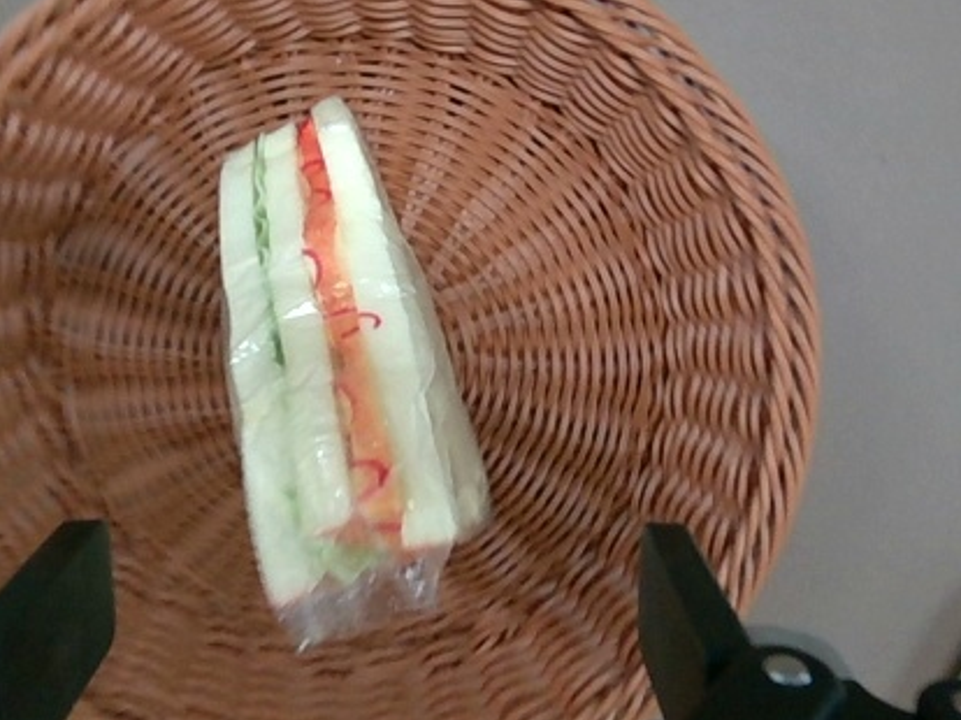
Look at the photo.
What about the basket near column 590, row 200, within 0.26 metres of the jaw tips? -> yep
